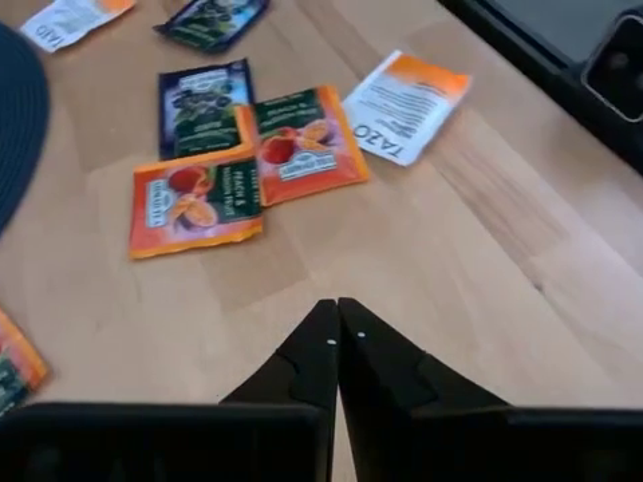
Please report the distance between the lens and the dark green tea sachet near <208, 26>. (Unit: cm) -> approximately 32.8cm
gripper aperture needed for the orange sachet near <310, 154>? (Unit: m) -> approximately 0.057m
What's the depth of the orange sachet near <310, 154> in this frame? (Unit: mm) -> approximately 253mm
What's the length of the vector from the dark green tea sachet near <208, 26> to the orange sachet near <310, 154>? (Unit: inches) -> approximately 6.1in
